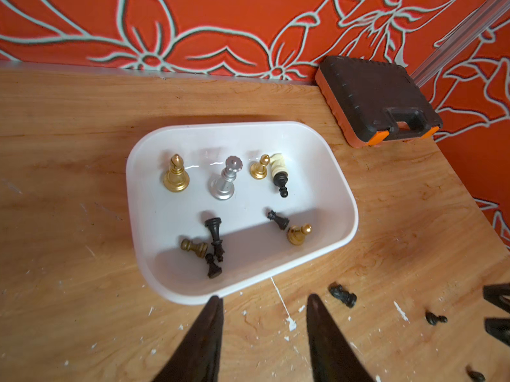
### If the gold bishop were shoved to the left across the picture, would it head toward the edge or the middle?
the edge

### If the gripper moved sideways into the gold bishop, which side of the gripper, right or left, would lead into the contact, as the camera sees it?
left

